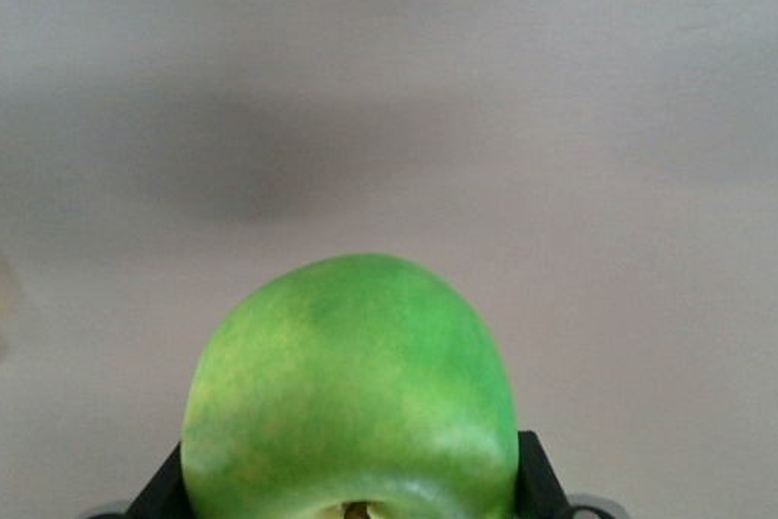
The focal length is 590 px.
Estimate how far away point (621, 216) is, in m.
0.369
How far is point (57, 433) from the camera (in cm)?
54.8
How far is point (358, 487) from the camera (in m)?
0.116
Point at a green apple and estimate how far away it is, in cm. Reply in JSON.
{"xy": [350, 431], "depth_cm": 11.4}
